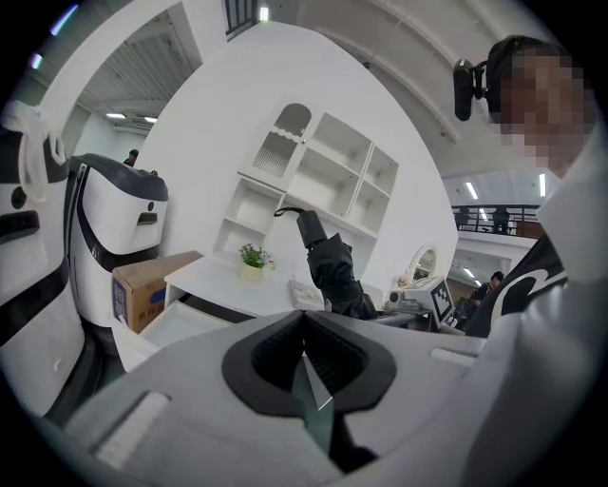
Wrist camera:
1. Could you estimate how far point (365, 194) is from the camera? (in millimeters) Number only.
1119
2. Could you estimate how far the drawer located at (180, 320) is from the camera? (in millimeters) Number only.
452
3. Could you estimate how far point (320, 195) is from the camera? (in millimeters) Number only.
1103
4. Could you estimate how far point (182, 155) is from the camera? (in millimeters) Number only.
846
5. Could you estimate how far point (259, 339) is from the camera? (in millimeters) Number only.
65
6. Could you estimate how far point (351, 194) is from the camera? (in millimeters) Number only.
928
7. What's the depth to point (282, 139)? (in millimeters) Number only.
765
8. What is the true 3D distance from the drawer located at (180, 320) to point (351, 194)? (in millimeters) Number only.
1171
